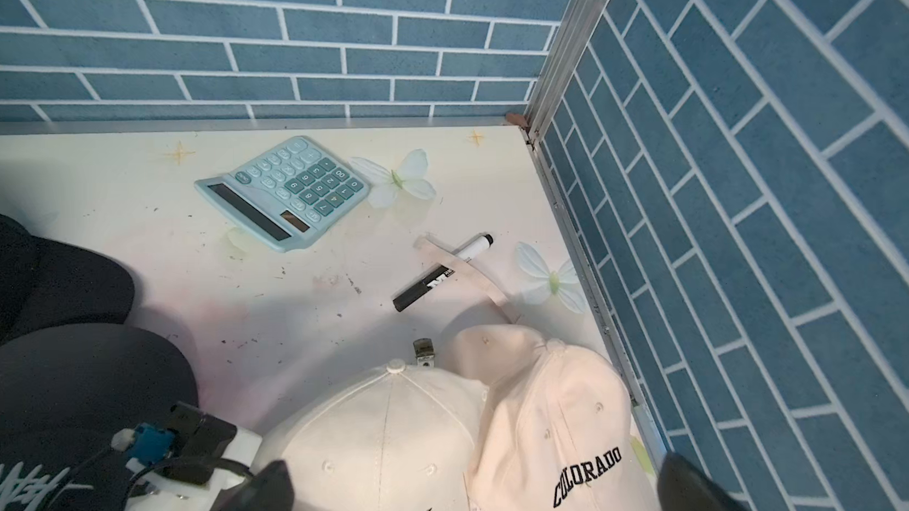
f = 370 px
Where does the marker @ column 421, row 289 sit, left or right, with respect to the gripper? left
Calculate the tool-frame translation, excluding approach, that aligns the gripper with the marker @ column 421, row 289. left 0.056 m, down 0.134 m
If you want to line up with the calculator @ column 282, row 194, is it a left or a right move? left
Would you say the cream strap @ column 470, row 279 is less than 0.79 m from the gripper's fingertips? yep
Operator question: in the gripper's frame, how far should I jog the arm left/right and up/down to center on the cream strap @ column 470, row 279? right 0.003 m, down 0.138 m
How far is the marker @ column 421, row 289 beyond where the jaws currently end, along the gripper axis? about 0.310 m
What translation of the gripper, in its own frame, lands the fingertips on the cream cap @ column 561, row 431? right 0.083 m, down 0.186 m, forward 0.169 m
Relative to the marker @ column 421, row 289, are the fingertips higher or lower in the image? lower
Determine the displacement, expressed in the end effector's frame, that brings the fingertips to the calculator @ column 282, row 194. left 0.216 m, down 0.039 m, forward 0.350 m
